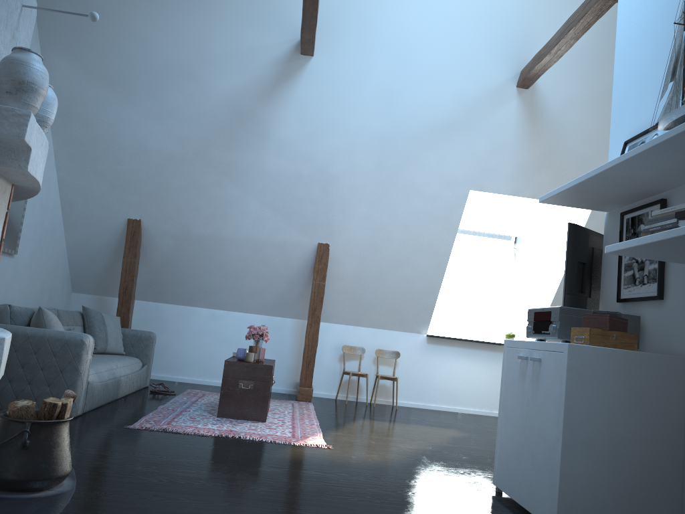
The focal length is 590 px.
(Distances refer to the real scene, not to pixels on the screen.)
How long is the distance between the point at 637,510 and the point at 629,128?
7.45 feet

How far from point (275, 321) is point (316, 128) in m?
2.67

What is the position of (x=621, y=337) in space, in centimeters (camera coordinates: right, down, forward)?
(142, 41, 303)

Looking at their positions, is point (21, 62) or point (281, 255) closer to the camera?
point (21, 62)

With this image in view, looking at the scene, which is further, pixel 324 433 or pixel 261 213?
pixel 261 213

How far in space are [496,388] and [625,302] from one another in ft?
15.0

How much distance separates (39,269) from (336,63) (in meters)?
3.87

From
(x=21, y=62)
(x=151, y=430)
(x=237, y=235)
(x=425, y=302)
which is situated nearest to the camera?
(x=21, y=62)

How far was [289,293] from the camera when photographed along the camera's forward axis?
24.5 feet

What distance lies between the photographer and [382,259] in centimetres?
717

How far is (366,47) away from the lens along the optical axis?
5.79 metres

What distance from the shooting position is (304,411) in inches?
239

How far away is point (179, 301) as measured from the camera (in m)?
7.55

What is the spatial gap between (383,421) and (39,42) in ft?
16.7

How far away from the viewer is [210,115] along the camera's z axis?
6183 millimetres

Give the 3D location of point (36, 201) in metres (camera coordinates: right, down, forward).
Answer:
(-3.18, -0.58, 6.16)

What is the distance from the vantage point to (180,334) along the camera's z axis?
754 cm

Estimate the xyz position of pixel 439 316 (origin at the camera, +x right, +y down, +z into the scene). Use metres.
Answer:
(3.92, 2.43, 24.05)

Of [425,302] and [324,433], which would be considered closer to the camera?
[324,433]

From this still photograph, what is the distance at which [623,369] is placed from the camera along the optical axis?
291cm

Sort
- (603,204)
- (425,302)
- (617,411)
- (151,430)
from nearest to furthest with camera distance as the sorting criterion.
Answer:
(617,411), (603,204), (151,430), (425,302)

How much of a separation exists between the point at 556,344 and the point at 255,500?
1.68 metres

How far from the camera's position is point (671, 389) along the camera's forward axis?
292cm
